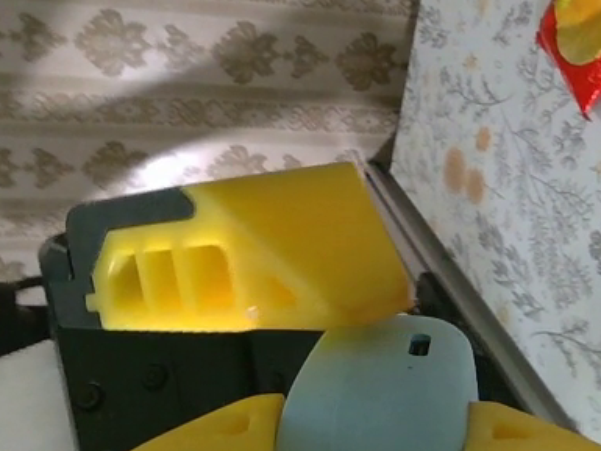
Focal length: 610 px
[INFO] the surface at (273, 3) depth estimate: 64 cm
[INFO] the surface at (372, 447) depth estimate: 8 cm
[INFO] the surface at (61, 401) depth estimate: 16 cm
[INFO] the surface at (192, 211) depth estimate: 11 cm
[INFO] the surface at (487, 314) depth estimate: 47 cm
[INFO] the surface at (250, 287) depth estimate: 10 cm
